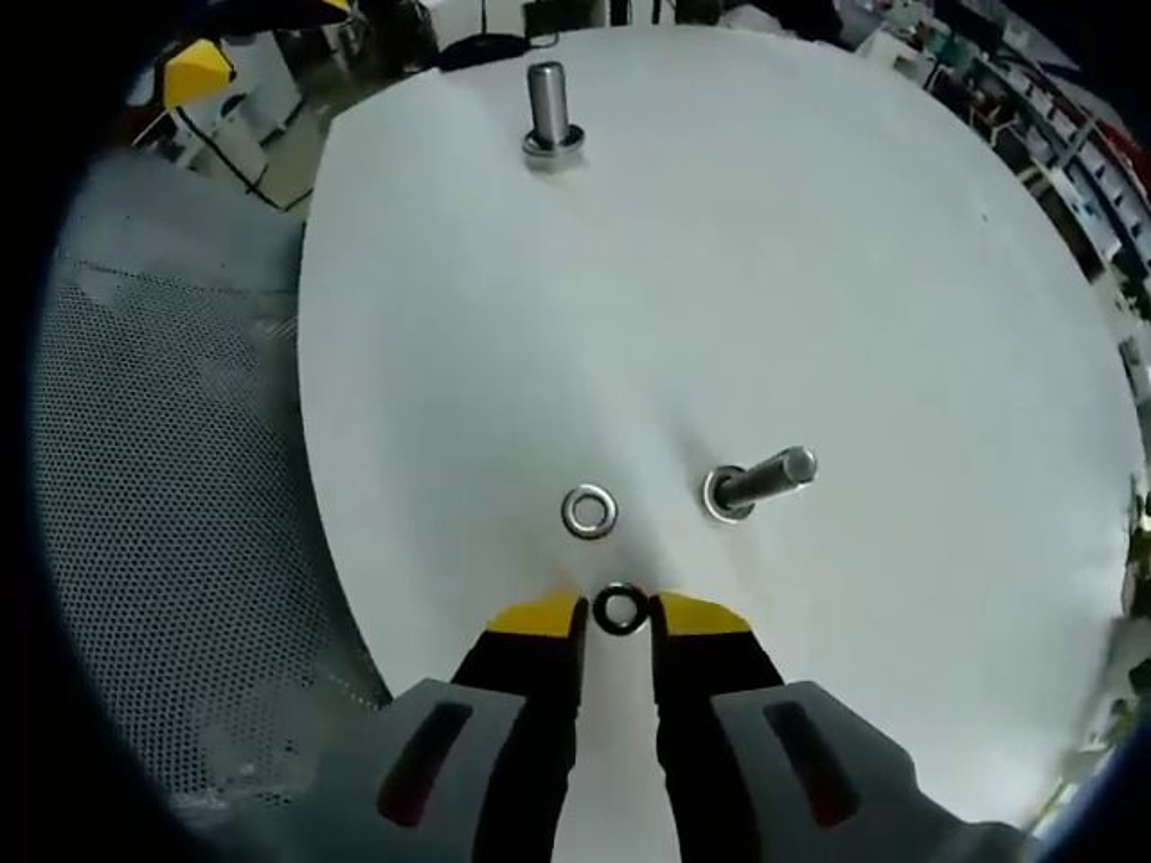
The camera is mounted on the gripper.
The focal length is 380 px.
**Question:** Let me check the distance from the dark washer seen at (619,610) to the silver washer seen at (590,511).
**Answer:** ~1.5 in

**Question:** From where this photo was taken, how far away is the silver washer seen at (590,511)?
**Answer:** The camera is 5.2 in from the silver washer seen at (590,511).

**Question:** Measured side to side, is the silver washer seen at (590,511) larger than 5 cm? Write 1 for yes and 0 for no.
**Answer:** 0

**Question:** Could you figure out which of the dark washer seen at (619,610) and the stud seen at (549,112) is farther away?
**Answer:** The more distant is the stud.

